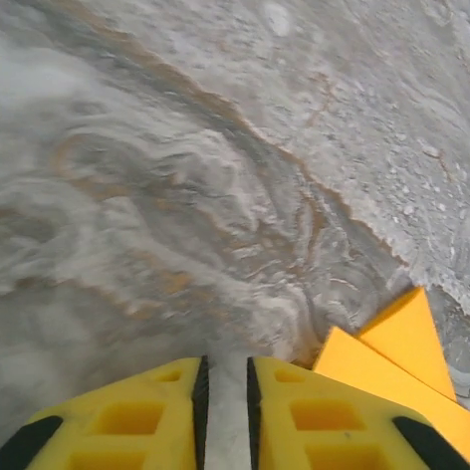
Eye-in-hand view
> If the jaws kept going straight ahead, would they pass within 4 cm of the orange paper @ x=396, y=360?
no
> Would the hand remain short of the orange paper @ x=396, y=360 following a 1 cm forward move along its axis?
yes
